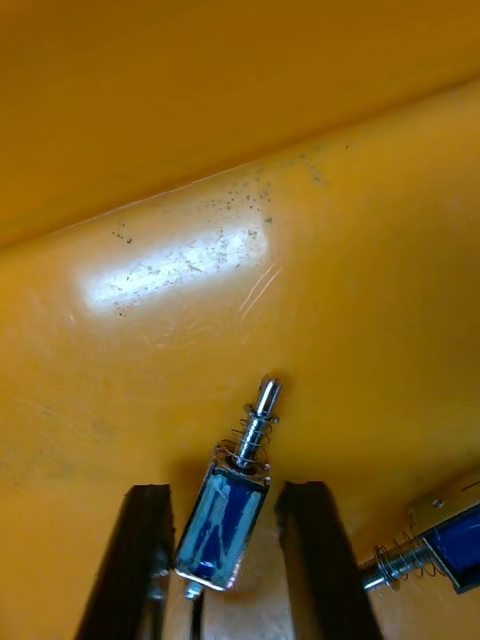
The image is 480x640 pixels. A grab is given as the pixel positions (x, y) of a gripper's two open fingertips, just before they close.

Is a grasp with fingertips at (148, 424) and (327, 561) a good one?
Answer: Yes

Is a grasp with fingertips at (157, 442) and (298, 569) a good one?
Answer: Yes

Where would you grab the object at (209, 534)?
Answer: [[176, 434], [299, 553]]

